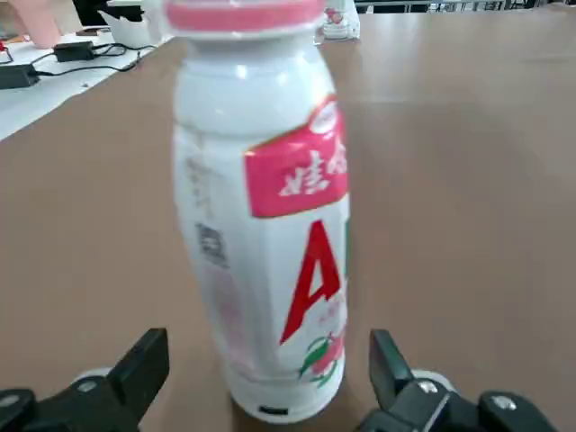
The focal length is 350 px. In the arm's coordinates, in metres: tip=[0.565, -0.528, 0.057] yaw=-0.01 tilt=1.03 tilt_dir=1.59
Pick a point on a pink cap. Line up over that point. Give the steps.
Pink cap: at (189, 15)
Where the gripper would land: (281, 395)
Offset right in the picture ≈ -0.006 m
Offset up in the picture ≈ -0.005 m (measured parallel to the ground, though from here the point appears above the landing spot)
Picture right, in the arm's axes = (cos(yaw), sin(yaw)) = (cos(-0.01), sin(-0.01)) = (1.000, -0.010)
Picture up, in the arm's axes = (-sin(yaw), cos(yaw)) = (0.010, 1.000)
Move = offset right × picture right + offset up × picture up = -0.006 × (1.000, -0.010) + (-0.005) × (0.010, 1.000) = (-0.006, -0.005) m
New position = tip + move = (0.565, -0.528) + (-0.006, -0.005) = (0.559, -0.533) m
Distance to move = √((-0.006)² + (-0.005)²) = 0.008 m
Already lined up (within 0.02 m)? 0.008 < 0.02, so yes
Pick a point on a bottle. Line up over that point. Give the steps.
Bottle: at (261, 168)
Where the gripper would land: (281, 395)
Offset right in the picture ≈ 0.007 m (measured parallel to the ground, though from here the point appears left of the landing spot)
Offset up in the picture ≈ -0.014 m (measured parallel to the ground, though from here the point appears above the landing spot)
Picture right, in the arm's axes = (cos(yaw), sin(yaw)) = (cos(-0.01), sin(-0.01)) = (1.000, -0.010)
Picture up, in the arm's axes = (-sin(yaw), cos(yaw)) = (0.010, 1.000)
Move = offset right × picture right + offset up × picture up = 0.007 × (1.000, -0.010) + (-0.014) × (0.010, 1.000) = (0.007, -0.014) m
New position = tip + move = (0.565, -0.528) + (0.007, -0.014) = (0.572, -0.542) m
Distance to move = √(0.007² + (-0.014)²) = 0.016 m
Already lined up (within 0.02 m)? 0.016 < 0.02, so yes
